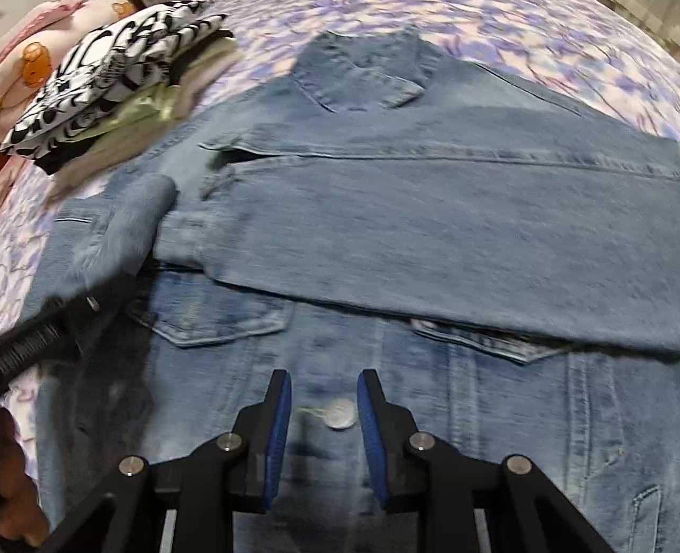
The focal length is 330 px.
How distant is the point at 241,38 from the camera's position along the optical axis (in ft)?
1.554

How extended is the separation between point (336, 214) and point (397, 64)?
0.191 m

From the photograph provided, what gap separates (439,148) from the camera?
0.721 ft

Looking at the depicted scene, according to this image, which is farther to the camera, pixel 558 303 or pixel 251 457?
pixel 558 303

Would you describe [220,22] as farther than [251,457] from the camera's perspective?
Yes

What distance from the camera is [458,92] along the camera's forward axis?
0.247 meters

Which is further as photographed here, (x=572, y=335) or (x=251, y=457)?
(x=572, y=335)

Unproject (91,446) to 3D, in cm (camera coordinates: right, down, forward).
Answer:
(-16.9, 11.4, 15.3)

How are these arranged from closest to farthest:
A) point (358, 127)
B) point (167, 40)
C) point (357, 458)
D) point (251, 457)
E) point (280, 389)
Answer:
1. point (251, 457)
2. point (280, 389)
3. point (357, 458)
4. point (358, 127)
5. point (167, 40)

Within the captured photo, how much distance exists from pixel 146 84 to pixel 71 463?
1.267 feet

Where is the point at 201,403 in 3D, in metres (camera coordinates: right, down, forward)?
(-0.078, 0.071, 0.163)

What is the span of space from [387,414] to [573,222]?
17.8cm

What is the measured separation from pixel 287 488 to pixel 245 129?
0.263 meters

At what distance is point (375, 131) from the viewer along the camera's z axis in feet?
0.787

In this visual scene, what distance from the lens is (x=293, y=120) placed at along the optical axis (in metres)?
0.268

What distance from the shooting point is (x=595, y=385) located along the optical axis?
12.8cm

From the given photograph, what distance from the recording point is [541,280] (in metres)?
0.161

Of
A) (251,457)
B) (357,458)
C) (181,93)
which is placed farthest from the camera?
(181,93)

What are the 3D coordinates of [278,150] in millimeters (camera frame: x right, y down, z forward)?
(-47, -100, 242)

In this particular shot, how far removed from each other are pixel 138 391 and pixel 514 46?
497mm

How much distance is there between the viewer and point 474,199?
0.195 meters

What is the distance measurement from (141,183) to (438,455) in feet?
0.918

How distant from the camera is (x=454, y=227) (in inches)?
7.41
